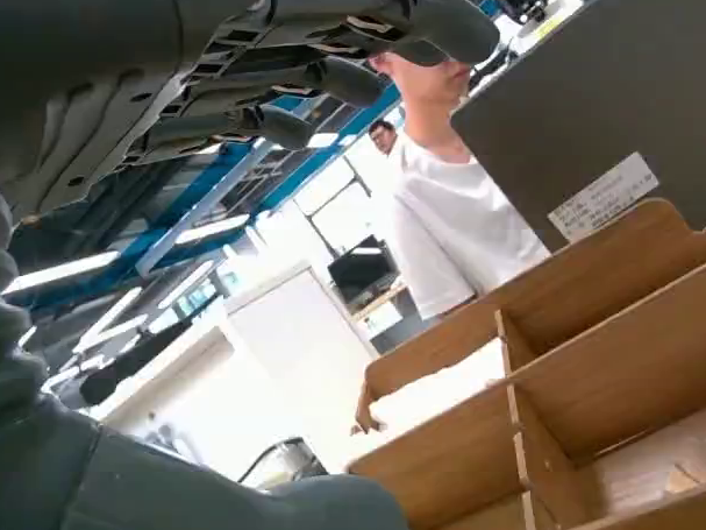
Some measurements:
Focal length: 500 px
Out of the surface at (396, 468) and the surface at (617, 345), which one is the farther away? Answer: My answer is the surface at (396, 468).
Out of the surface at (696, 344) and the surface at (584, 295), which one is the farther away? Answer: My answer is the surface at (584, 295).
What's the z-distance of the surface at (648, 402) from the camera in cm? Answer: It's about 22.3 cm away.
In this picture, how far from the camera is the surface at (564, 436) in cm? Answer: It's roughly 23.7 cm from the lens.
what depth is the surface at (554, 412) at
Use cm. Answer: 23.3 cm from the camera.
